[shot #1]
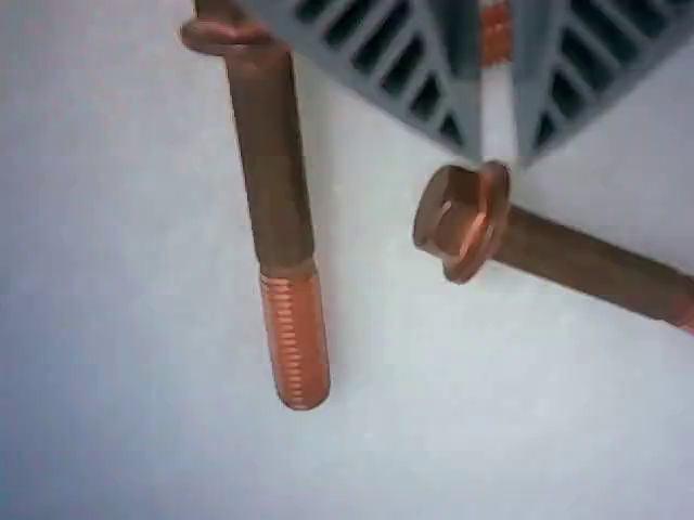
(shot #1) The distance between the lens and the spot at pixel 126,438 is 16.0 centimetres.
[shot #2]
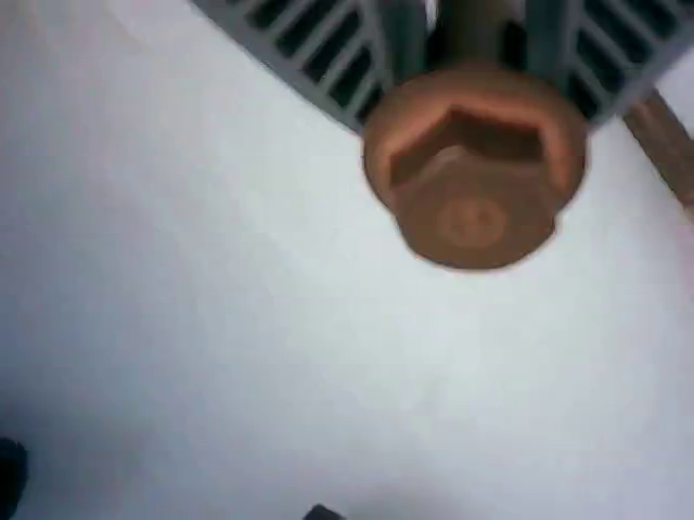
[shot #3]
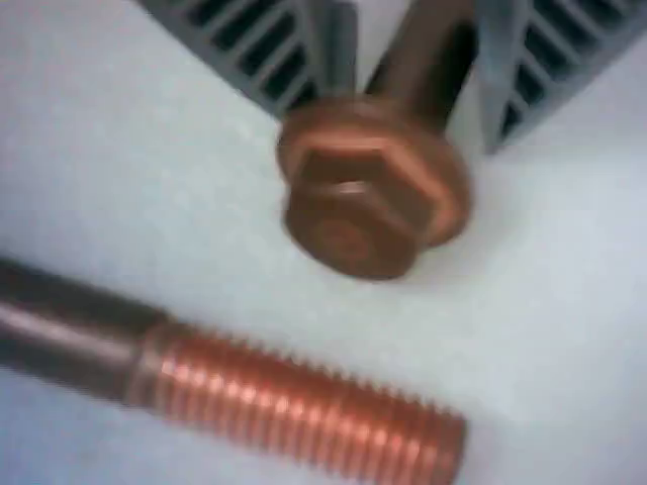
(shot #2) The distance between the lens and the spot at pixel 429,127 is 6.4 centimetres.
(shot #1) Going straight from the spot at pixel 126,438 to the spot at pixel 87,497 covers 2.0 centimetres.
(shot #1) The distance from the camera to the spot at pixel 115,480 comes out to 15.6 centimetres.
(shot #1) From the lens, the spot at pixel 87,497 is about 15.4 centimetres away.
